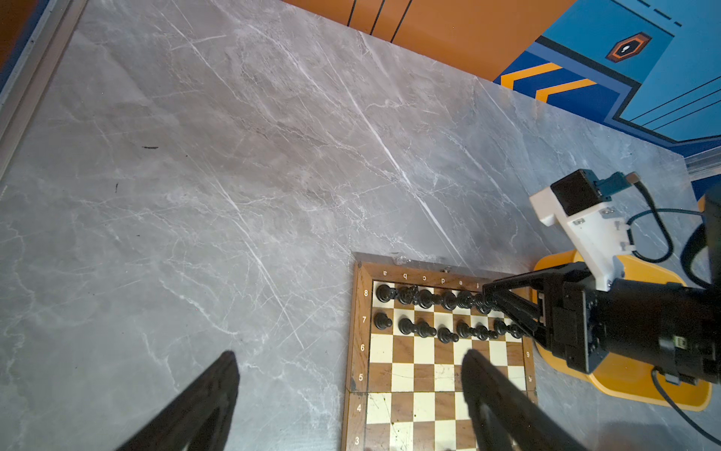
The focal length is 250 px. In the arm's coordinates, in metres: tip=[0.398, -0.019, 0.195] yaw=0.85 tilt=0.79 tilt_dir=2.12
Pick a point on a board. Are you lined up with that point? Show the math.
Board: at (406, 409)
Where the gripper would land if it went straight down: (297, 324)
Error right in the image ≈ 0.113 m
Error up in the image ≈ -0.079 m
Image right, in the arm's axes = (cos(yaw), sin(yaw)) = (cos(0.85), sin(0.85)) = (0.660, 0.751)
Image up, in the arm's axes = (-sin(yaw), cos(yaw)) = (-0.751, 0.660)
Move = error right × image right + error up × image up = 0.113 × (0.660, 0.751) + (-0.079) × (-0.751, 0.660) = (0.134, 0.033) m
Goal = tip + move = (0.398, -0.019) + (0.134, 0.033) = (0.532, 0.014) m
Length of the move = √(0.134² + 0.033²) = 0.138 m
Lined up (within 0.02 m)? 0.138 ≥ 0.02, so no
